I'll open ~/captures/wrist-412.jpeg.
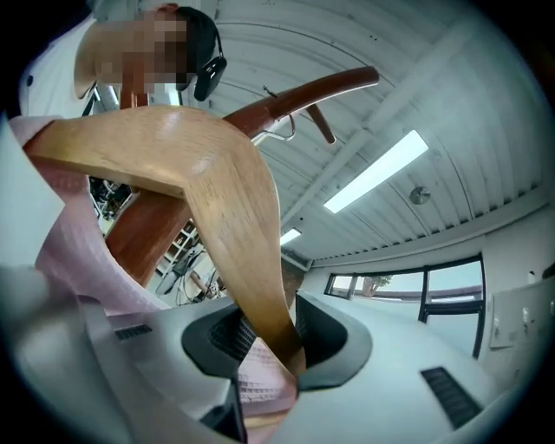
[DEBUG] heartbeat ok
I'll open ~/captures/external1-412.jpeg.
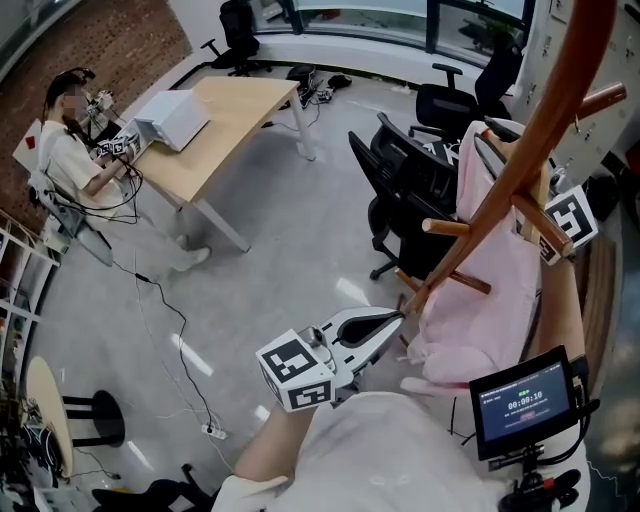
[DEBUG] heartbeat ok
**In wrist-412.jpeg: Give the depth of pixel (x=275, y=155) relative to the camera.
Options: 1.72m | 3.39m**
1.72m

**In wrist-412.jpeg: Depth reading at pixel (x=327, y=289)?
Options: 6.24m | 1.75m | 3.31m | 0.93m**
3.31m

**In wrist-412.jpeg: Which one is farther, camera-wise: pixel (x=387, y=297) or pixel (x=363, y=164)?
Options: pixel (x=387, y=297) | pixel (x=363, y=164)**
pixel (x=387, y=297)

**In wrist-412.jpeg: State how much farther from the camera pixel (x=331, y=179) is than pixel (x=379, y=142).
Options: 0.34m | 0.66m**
0.66m

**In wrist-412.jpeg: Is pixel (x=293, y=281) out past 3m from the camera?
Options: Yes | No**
Yes

